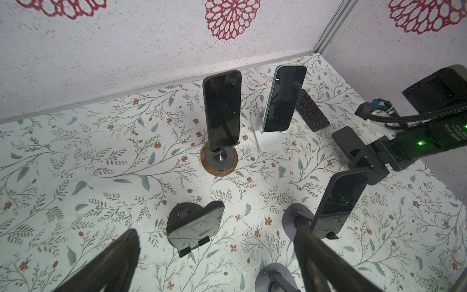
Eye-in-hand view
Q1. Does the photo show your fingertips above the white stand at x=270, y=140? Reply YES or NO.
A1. NO

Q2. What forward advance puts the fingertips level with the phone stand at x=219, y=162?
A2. 0.274 meters

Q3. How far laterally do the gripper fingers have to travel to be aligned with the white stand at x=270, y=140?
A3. right by 0.143 meters

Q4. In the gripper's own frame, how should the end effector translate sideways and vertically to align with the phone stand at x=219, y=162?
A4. right by 0.004 meters, then down by 0.126 meters

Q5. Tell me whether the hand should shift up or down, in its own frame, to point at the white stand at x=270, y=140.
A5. down

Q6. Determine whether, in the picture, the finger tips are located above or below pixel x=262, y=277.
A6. above

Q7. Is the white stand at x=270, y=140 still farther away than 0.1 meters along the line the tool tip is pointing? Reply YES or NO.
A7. YES

